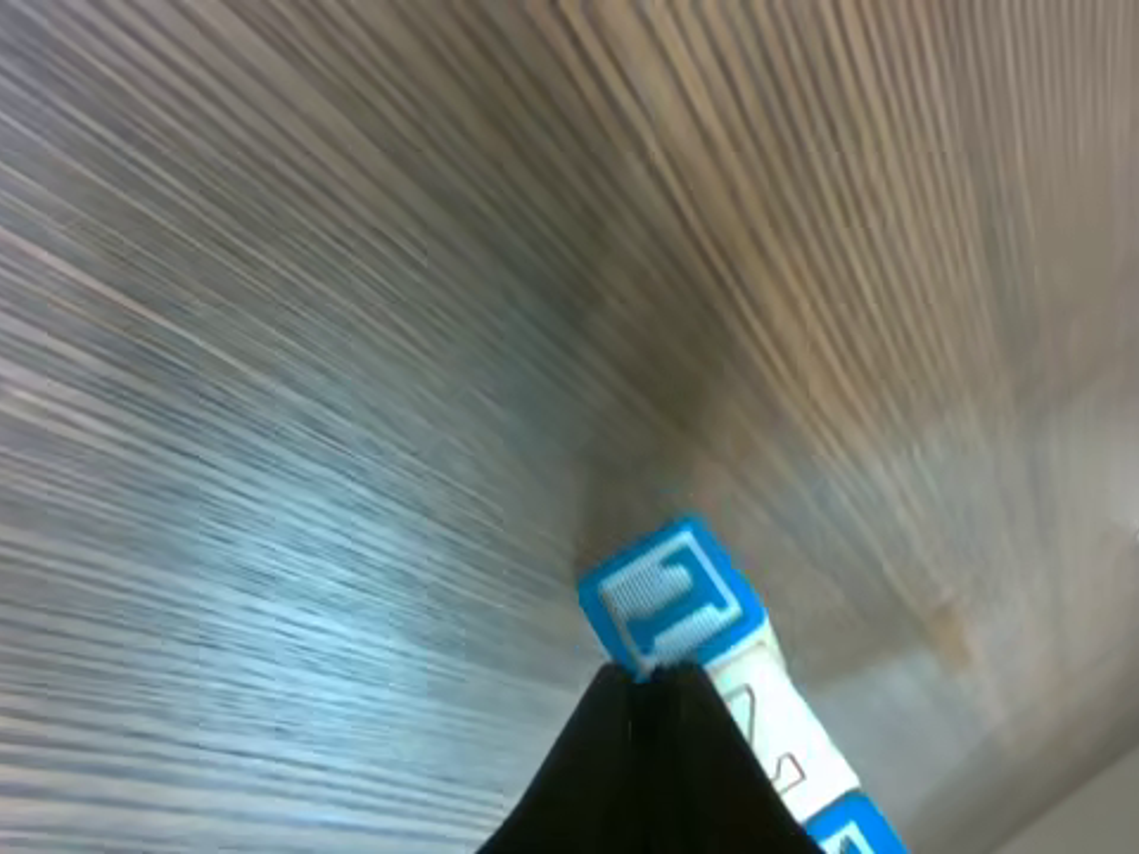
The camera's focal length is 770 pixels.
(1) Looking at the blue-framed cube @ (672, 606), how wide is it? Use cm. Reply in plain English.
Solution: The true width of the blue-framed cube @ (672, 606) is 3 centimeters.
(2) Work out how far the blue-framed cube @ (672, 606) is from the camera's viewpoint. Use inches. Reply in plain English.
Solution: The blue-framed cube @ (672, 606) sits 6 inches from the camera.
